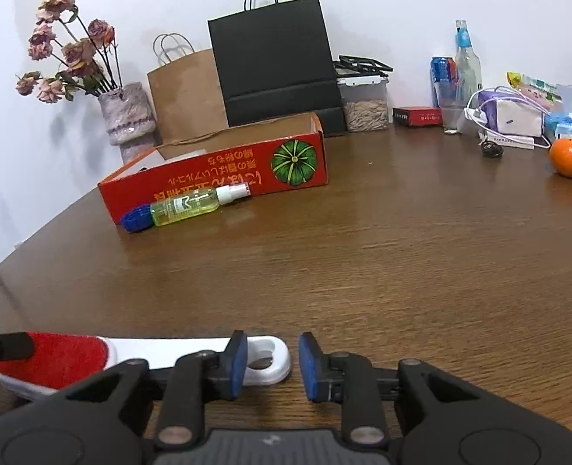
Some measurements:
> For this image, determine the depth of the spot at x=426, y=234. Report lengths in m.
0.276 m
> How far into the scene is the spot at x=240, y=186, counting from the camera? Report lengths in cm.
41.4 cm
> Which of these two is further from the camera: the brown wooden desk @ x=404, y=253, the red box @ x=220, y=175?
the red box
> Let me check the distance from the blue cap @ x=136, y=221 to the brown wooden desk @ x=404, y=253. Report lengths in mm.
329 mm
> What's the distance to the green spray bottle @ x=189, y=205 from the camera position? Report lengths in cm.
39.8 cm
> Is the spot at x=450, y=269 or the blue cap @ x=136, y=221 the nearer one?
the spot at x=450, y=269
